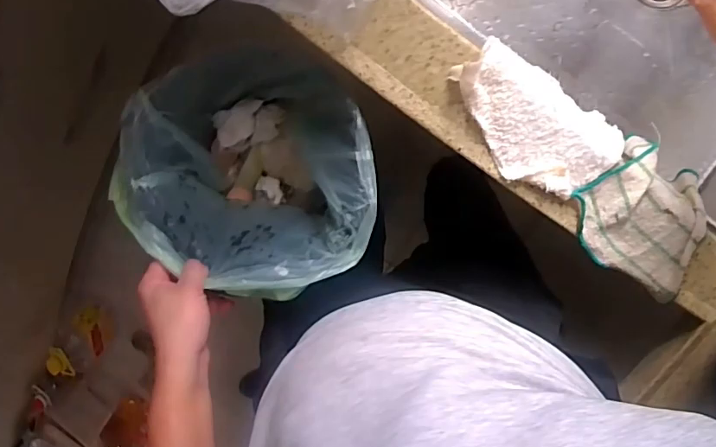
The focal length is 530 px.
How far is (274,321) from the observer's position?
584 mm

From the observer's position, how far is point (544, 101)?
1.537 ft

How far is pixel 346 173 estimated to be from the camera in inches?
21.35

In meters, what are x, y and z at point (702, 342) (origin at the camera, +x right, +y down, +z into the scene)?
(0.396, 0.161, 0.533)

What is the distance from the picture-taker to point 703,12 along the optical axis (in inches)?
16.46

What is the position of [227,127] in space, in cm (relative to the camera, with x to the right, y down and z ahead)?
(-17.7, -11.6, 68.3)

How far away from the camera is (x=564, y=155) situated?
0.477 metres

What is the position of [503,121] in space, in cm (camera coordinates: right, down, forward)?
(13.5, -9.5, 47.5)

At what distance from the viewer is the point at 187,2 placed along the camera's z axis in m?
0.360

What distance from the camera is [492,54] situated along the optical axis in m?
0.456

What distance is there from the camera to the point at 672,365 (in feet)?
1.795

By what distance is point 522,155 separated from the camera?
0.486 meters
